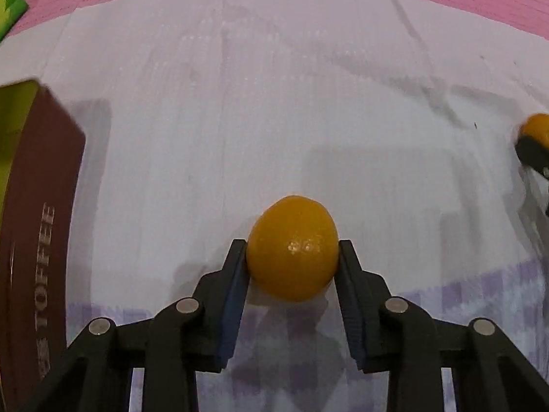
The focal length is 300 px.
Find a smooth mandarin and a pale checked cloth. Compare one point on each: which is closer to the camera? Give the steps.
Smooth mandarin: pixel (292, 254), depth ~ 10.3 cm
Pale checked cloth: pixel (294, 83), depth ~ 17.3 cm
Compare the depths: 10.3 < 17.3
Closer to the camera: smooth mandarin
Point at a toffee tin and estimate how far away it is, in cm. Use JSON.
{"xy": [41, 231], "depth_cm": 10.2}
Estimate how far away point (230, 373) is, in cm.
10.6
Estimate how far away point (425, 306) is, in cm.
12.4
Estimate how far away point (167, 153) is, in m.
0.15
